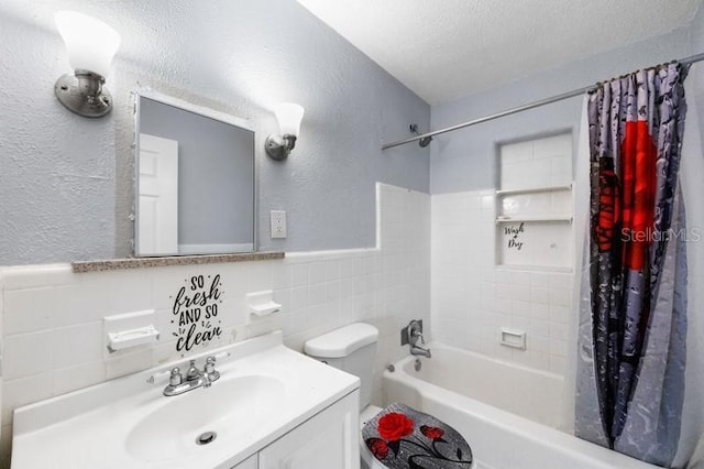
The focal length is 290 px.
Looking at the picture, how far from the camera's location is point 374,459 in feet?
3.50

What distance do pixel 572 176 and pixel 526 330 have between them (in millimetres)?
1011

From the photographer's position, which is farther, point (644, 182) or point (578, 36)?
point (578, 36)

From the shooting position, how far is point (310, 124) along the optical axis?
55.5 inches

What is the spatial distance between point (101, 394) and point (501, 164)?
2.37 meters

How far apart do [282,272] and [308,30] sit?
1162 mm

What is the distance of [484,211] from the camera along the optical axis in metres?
2.10

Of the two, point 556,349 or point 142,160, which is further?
point 556,349

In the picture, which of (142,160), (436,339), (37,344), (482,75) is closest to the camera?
(37,344)

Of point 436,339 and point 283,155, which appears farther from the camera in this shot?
point 436,339

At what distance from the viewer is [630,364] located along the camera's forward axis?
1133mm

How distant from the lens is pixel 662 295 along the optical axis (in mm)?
1066

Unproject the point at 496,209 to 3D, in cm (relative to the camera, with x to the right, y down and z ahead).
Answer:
(101, -17, 206)

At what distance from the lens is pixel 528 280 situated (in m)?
1.91

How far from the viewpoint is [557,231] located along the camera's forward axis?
1.89 m

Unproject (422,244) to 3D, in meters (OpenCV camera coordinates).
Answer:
(0.54, 0.08, 2.25)

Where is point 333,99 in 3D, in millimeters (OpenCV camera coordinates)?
(-95, -704, 1536)

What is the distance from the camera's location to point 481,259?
6.93ft

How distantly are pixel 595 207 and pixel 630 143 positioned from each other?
27cm

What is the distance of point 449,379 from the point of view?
6.95 ft

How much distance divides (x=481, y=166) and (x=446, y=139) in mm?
357

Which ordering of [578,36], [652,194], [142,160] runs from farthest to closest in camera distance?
[578,36] → [652,194] → [142,160]

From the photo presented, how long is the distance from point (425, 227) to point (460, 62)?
1111 millimetres
